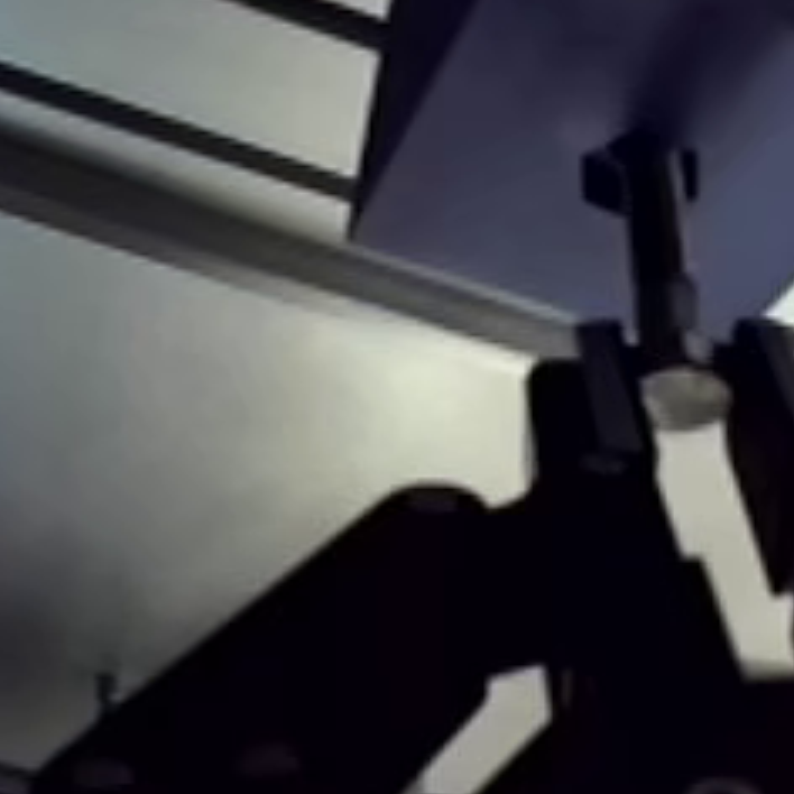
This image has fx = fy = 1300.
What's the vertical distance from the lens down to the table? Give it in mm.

210

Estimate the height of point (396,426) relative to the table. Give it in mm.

0

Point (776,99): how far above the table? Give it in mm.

66

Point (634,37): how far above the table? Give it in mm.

65

